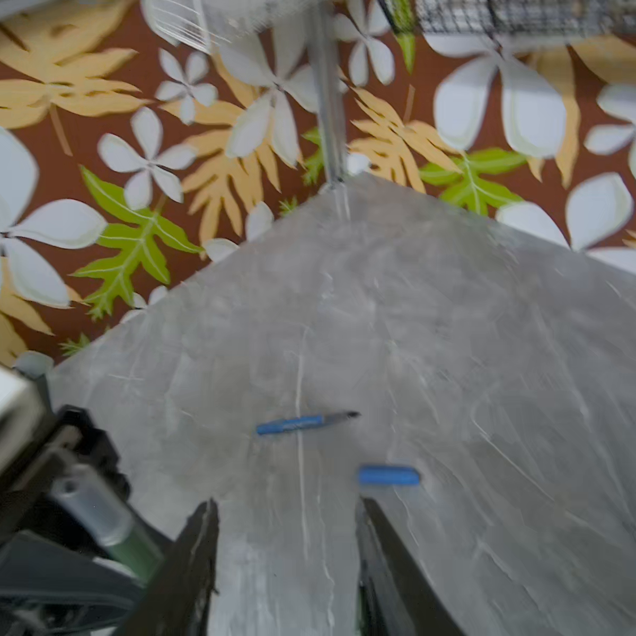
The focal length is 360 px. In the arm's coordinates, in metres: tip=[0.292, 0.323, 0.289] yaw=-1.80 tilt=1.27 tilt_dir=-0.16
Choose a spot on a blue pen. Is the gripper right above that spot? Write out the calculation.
Blue pen: at (292, 425)
Going straight down, the gripper lands: below the image
Gap right in the image ≈ -0.046 m
Gap up in the image ≈ 0.180 m
Image right, in the arm's axes = (cos(yaw), sin(yaw)) = (cos(-1.80), sin(-1.80)) = (-0.227, -0.974)
Image up, in the arm's axes = (-sin(yaw), cos(yaw)) = (0.974, -0.227)
Move = gap right · image right + gap up · image up = -0.046 · (-0.227, -0.974) + 0.180 · (0.974, -0.227) = (0.186, 0.004) m
Target = tip + move = (0.292, 0.323) + (0.186, 0.004) = (0.478, 0.327) m
Length of the move = √(0.186² + 0.004²) = 0.186 m
Lined up (within 0.02 m)? 0.186 ≥ 0.02, so no
